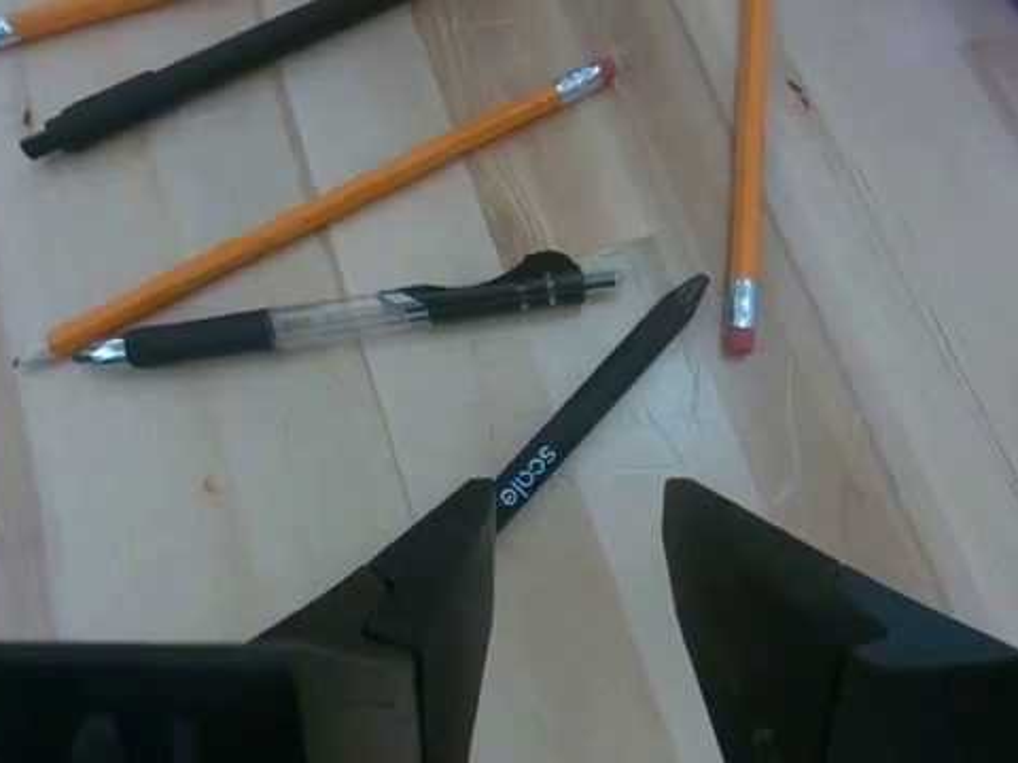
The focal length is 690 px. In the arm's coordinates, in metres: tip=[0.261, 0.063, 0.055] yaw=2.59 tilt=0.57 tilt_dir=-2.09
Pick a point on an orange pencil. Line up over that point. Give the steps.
Orange pencil: pixel (586, 81)
Going straight down, the gripper lands at: (563, 514)
Offset right in the image ≈ 0.008 m
Offset up in the image ≈ 0.124 m
Image right, in the arm's axes = (cos(yaw), sin(yaw)) = (cos(2.59), sin(2.59)) = (-0.852, 0.524)
Image up, in the arm's axes = (-sin(yaw), cos(yaw)) = (-0.524, -0.852)
Move = offset right * image right + offset up * image up = 0.008 * (-0.852, 0.524) + 0.124 * (-0.524, -0.852) = (-0.072, -0.101) m
New position = tip + move = (0.261, 0.063) + (-0.072, -0.101) = (0.189, -0.038) m
Distance to move = sqrt((-0.072)^2 + (-0.101)^2) = 0.124 m
Lined up before the move (within 0.02 m)? 0.124 >= 0.02, so no
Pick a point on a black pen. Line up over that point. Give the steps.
Black pen: pixel (548, 282)
Going straight down, the gripper lands at: (563, 514)
Offset right in the image ≈ -0.004 m
Offset up in the image ≈ 0.060 m
Image right, in the arm's axes = (cos(yaw), sin(yaw)) = (cos(2.59), sin(2.59)) = (-0.852, 0.524)
Image up, in the arm's axes = (-sin(yaw), cos(yaw)) = (-0.524, -0.852)
Move = offset right * image right + offset up * image up = -0.004 * (-0.852, 0.524) + 0.060 * (-0.524, -0.852) = (-0.028, -0.053) m
New position = tip + move = (0.261, 0.063) + (-0.028, -0.053) = (0.233, 0.010) m
Distance to move = sqrt((-0.028)^2 + (-0.053)^2) = 0.060 m
Lined up before the move (within 0.02 m)? 0.060 >= 0.02, so no
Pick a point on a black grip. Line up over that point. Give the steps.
Black grip: pixel (227, 335)
Going straight down, the gripper lands at: (563, 514)
Offset right in the image ≈ -0.087 m
Offset up in the image ≈ 0.045 m
Image right, in the arm's axes = (cos(yaw), sin(yaw)) = (cos(2.59), sin(2.59)) = (-0.852, 0.524)
Image up, in the arm's axes = (-sin(yaw), cos(yaw)) = (-0.524, -0.852)
Move = offset right * image right + offset up * image up = -0.087 * (-0.852, 0.524) + 0.045 * (-0.524, -0.852) = (0.051, -0.084) m
New position = tip + move = (0.261, 0.063) + (0.051, -0.084) = (0.312, -0.021) m
Distance to move = sqrt(0.051^2 + (-0.084)^2) = 0.098 m
Lined up before the move (within 0.02 m)? 0.098 >= 0.02, so no
